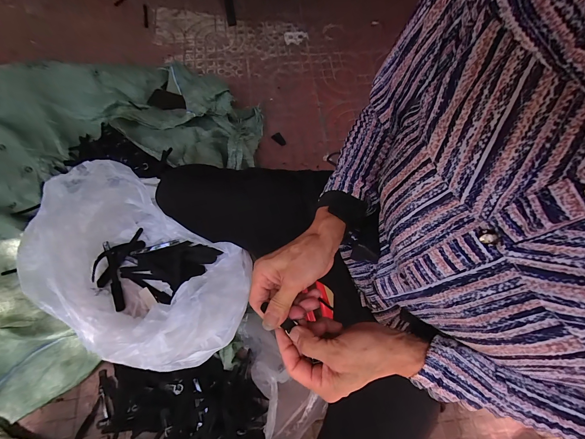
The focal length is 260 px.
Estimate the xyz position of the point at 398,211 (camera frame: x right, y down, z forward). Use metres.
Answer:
(0.091, -0.007, 0.228)

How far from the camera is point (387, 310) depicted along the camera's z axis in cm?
34.2

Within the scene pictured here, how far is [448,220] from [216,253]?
16.37 inches

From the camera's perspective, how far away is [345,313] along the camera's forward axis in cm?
45.3

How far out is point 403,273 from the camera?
251 millimetres

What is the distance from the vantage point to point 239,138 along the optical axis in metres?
0.758

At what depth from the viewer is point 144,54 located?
46.41 inches

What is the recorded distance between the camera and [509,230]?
6.84 inches

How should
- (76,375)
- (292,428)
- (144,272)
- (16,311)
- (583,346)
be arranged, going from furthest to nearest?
(16,311) > (76,375) > (144,272) > (292,428) > (583,346)

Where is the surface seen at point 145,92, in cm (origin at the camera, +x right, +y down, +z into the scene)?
(-56.8, -49.0, 102.2)

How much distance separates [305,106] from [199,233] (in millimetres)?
738

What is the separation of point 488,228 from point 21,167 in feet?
4.310

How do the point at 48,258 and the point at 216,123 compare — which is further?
the point at 216,123

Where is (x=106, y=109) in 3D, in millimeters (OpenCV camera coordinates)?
(-668, -394, 947)

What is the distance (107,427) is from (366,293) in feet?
2.506

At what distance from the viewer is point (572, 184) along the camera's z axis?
0.478ft

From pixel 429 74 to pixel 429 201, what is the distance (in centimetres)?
11.0

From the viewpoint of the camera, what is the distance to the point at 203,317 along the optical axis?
1.317 ft

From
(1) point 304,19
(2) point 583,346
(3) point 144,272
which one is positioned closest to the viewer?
(2) point 583,346

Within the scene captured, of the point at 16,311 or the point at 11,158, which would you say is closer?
the point at 16,311

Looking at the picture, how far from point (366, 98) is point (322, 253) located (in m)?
0.954

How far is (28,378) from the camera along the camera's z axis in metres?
0.683

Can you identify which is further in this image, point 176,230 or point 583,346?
point 176,230
